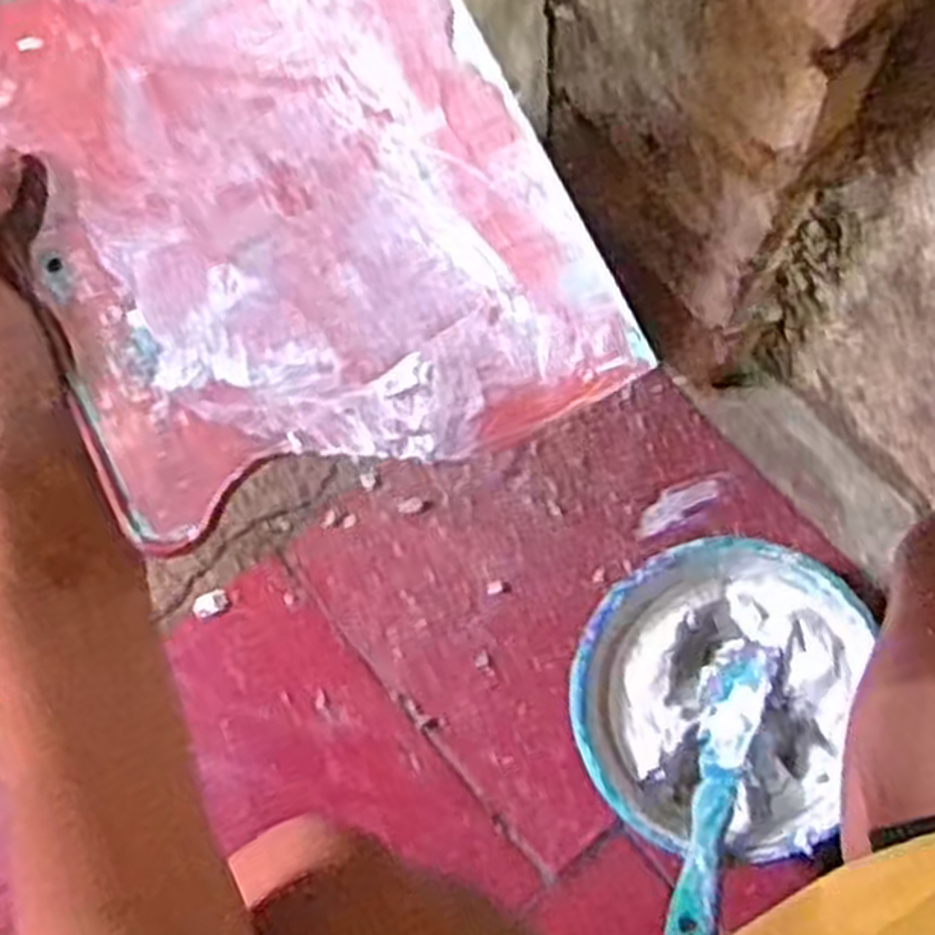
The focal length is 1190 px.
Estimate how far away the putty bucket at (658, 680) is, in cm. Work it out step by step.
Opposite edges: (734, 535), (736, 860)
Real size ~ 21.2 cm
Apparent size = sqrt((736 - 734)**2 + (860 - 535)**2) = 325 px
Depth = focal length * real size / apparent size = 1190 * 21.2 / 325 = 77.6 cm
